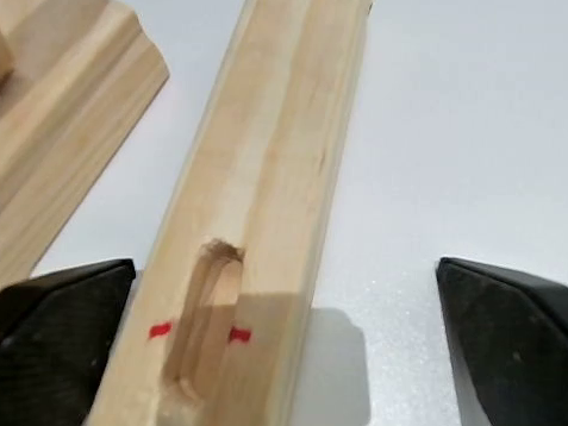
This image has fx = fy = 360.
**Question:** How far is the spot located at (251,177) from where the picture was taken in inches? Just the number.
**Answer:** 3.6

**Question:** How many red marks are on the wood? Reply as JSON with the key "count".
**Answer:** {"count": 2}

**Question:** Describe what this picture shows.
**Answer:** A long piece of pale wood with a slot cut into it and red marks beside the slot lies on a white surface between two dark gripper fingers, with more wood at the upper left.

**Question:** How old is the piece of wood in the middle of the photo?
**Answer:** Can't tell from the photo.

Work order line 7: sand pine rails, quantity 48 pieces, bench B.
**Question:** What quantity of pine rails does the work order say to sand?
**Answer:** The work order says to sand 48 pieces.

